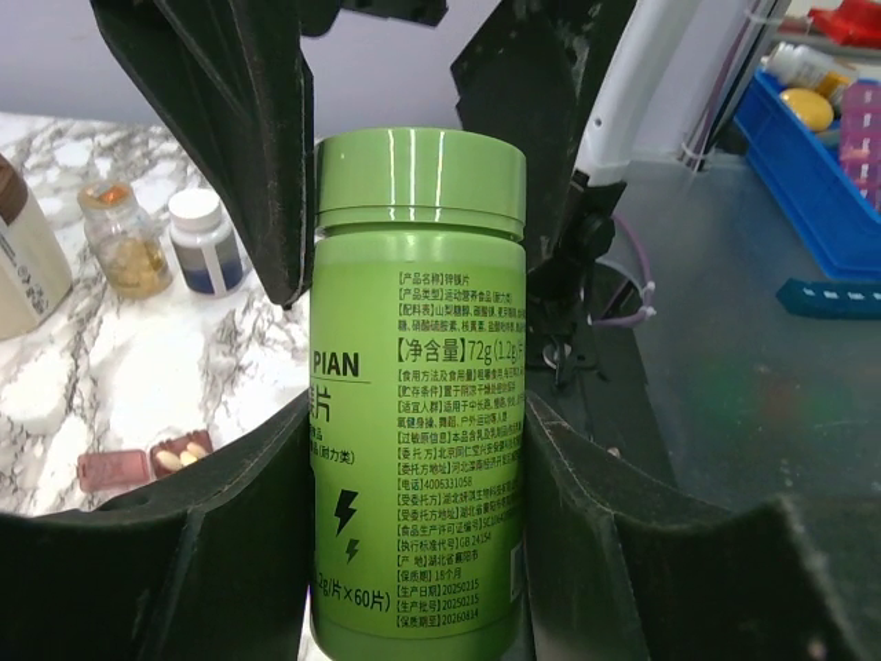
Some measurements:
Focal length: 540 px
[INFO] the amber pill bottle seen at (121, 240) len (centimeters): 10.1
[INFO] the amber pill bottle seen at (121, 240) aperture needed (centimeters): 5.2
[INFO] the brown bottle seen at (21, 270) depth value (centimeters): 41.0
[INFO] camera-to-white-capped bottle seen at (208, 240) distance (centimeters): 43.9
